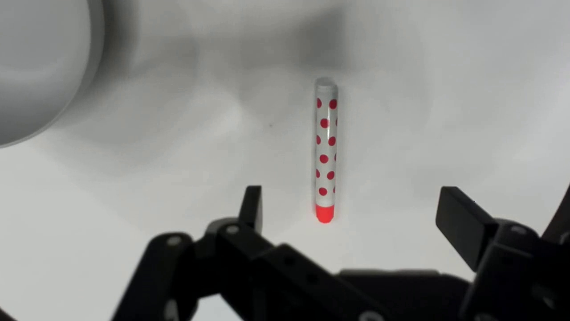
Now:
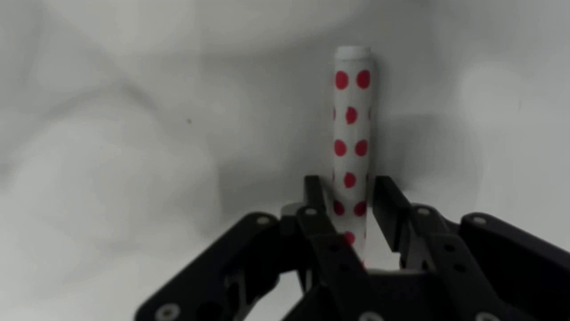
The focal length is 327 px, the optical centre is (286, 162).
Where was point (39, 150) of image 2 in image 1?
[187, 144]
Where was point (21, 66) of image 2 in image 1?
[181, 100]
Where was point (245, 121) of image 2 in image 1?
[301, 124]
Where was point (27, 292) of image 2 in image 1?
[175, 225]
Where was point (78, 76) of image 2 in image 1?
[210, 103]
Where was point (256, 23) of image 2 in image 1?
[308, 70]
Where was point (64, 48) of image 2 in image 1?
[204, 89]
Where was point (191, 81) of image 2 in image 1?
[271, 103]
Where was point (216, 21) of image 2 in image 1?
[286, 70]
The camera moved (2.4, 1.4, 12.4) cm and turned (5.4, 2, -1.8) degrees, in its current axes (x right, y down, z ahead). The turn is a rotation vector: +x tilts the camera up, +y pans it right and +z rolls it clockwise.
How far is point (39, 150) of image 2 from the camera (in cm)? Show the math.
Same point in image 1: (187, 144)
Lens distortion: small
Without the rotation = (187, 144) rotated by (-5.4, -2, 1.8) degrees = (175, 171)
Parallax in x = 175 - 39 = 136 px
Pixels from centre = 175 - 286 = -111 px
Depth = (focal length × move right - pixels from centre × move ahead) / parallax = (327 × 2.4 - (-111) × 12.4) / 136 = (784.8 - (-1376.4)) / 136 = 2161.2 / 136 = 15.9 cm
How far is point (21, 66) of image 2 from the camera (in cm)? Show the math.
Same point in image 1: (181, 100)
Lens distortion: small
Without the rotation = (181, 100) rotated by (-5.4, -2, 1.8) degrees = (171, 127)
Parallax in x = 171 - 21 = 150 px
Pixels from centre = 171 - 286 = -115 px
Depth = (focal length × move right - pixels from centre × move ahead) / parallax = (327 × 2.4 - (-115) × 12.4) / 150 = (784.8 - (-1426)) / 150 = 2210.8 / 150 = 14.7 cm
